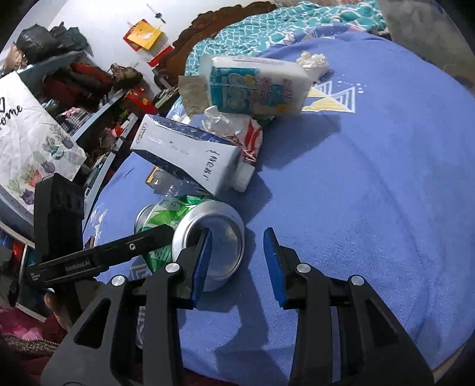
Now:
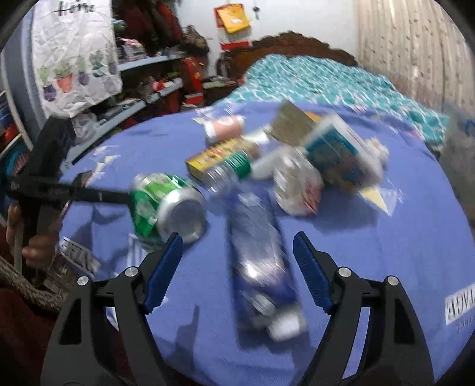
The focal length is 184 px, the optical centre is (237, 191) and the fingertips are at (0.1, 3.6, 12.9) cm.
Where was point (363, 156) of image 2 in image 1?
[269, 70]
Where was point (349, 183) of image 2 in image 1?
[280, 105]
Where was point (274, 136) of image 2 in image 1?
[193, 113]
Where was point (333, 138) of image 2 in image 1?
[222, 76]
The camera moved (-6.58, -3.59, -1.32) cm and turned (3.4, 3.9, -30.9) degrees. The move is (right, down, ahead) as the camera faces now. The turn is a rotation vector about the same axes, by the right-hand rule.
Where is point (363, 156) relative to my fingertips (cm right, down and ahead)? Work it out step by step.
Same point in image 1: (269, 70)
Lens distortion: too large to triangulate
Depth by eye ≈ 15.6 cm
Right of the camera ≈ 13.1 cm
Down from the camera ≈ -3.7 cm
From the fingertips = (right, down, depth) − fingertips = (13.1, -3.7, 15.6) − (0.1, 3.6, 12.9) = (13.0, -7.3, 2.7) cm
Between the fingers? no
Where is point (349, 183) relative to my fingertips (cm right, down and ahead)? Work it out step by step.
Same point in image 1: (280, 105)
Lens distortion: too large to triangulate
Depth by eye ≈ 19.4 cm
Right of the camera ≈ 13.7 cm
Down from the camera ≈ -1.0 cm
From the fingertips = (right, down, depth) − fingertips = (13.7, -1.0, 19.4) − (0.1, 3.6, 12.9) = (13.6, -4.6, 6.5) cm
Between the fingers? no
